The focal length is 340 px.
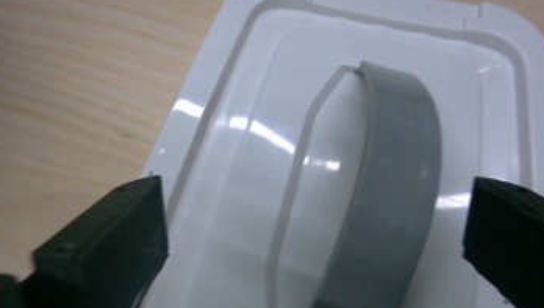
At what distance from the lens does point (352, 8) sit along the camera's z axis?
0.180 meters

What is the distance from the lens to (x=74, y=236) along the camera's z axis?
0.063 metres

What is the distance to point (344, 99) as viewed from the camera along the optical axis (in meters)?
0.159

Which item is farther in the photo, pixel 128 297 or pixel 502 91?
pixel 502 91

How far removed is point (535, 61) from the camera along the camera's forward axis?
0.159m

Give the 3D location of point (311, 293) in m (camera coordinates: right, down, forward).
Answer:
(0.016, 0.054, 0.130)

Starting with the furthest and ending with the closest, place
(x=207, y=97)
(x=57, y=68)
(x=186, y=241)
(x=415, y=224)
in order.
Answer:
(x=57, y=68) → (x=207, y=97) → (x=186, y=241) → (x=415, y=224)

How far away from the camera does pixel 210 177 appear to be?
148mm

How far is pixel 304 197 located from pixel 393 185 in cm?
4.9

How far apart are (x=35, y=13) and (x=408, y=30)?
0.206m

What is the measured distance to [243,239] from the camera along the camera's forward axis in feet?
0.456

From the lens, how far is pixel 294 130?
15.4 cm

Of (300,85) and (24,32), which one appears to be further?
(24,32)

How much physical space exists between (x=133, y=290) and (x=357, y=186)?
0.065m

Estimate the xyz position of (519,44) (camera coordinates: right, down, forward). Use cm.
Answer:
(12.3, -5.4, 16.4)

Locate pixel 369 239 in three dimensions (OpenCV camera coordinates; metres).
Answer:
(0.028, 0.025, 0.097)

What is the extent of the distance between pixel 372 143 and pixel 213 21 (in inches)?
4.68

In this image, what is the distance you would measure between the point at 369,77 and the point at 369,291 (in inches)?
3.03

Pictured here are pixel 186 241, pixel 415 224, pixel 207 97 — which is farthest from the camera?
pixel 207 97

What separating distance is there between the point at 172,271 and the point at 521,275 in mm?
116

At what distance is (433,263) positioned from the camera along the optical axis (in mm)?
132

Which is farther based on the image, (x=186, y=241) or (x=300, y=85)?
(x=300, y=85)

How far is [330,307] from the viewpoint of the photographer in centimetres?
10.0
